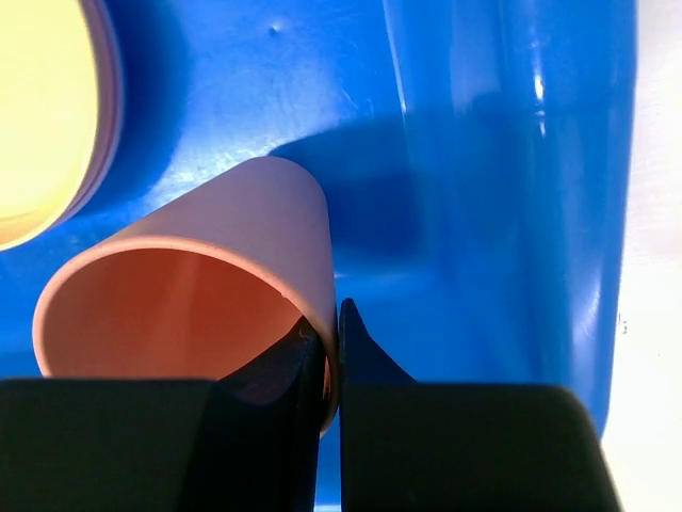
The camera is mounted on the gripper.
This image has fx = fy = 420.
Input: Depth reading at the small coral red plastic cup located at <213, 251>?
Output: 103mm
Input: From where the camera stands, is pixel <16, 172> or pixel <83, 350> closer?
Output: Pixel <83, 350>
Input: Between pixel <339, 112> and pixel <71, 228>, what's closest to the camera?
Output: Pixel <339, 112>
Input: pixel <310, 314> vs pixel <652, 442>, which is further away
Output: Pixel <652, 442>
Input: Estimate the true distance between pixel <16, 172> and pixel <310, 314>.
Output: 237mm
